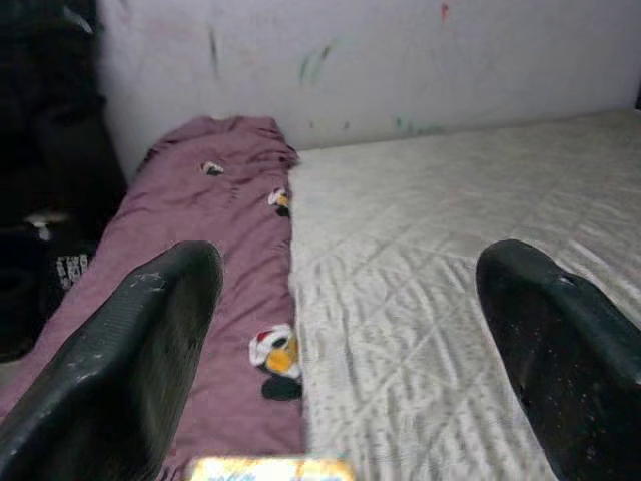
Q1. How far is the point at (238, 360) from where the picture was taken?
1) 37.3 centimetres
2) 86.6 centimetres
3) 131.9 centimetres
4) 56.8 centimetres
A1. 4

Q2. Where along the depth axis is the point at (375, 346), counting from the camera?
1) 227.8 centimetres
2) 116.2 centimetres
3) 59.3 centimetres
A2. 3

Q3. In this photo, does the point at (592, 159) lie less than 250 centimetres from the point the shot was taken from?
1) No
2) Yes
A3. 2

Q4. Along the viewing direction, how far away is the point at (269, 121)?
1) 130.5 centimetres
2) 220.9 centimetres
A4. 1

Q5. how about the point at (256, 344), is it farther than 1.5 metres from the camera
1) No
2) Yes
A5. 1

